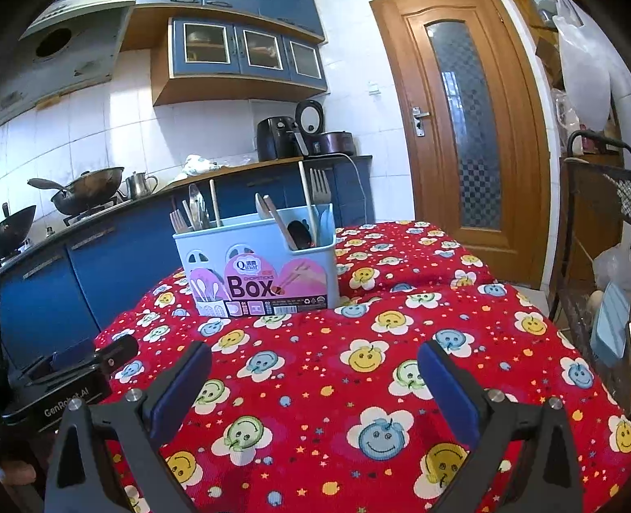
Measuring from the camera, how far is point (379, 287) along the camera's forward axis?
31.4cm

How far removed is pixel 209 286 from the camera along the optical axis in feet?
0.899

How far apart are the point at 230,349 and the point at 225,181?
0.734m

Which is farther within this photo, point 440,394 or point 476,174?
point 476,174

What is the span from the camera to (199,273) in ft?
0.886

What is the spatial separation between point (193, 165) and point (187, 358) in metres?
0.911

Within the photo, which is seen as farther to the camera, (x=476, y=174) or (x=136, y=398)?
(x=476, y=174)

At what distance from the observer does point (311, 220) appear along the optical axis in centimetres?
29.6

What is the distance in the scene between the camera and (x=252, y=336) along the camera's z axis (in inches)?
9.42

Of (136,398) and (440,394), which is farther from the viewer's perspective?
(440,394)

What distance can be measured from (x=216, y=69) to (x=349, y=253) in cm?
113.5

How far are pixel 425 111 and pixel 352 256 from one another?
1.268 meters

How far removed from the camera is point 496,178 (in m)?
1.062

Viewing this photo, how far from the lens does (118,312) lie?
1.852 feet

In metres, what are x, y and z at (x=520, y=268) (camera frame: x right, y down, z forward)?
(1.214, 0.051, 1.105)

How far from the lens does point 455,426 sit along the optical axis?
0.062 meters

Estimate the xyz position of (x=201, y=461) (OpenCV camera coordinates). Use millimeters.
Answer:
(-73, 128, 105)
